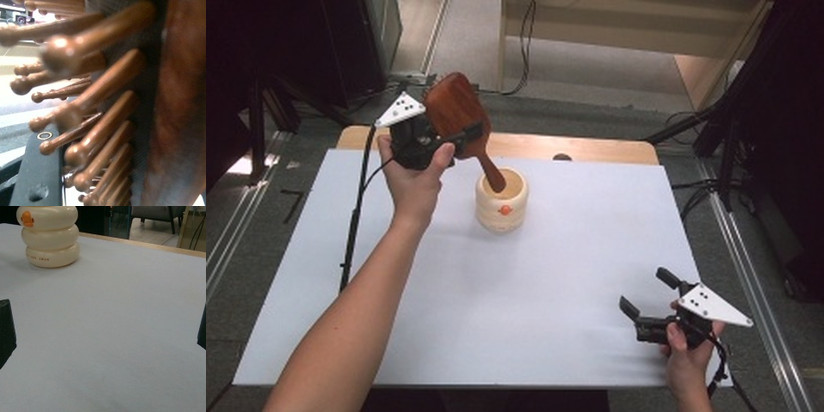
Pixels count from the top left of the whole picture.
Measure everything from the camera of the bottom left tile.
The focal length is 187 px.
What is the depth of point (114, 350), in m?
0.182
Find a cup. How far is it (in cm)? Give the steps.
Pixel: (50, 235)
Edges: (21, 237), (77, 237)
Apparent size = 77 − 21 = 56 px
Real size ≈ 9.6 cm
Distance = focal length × real size ÷ apparent size = 187 × 9.6 ÷ 56 = 32.1 cm
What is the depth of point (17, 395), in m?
0.147
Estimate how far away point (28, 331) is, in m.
0.206
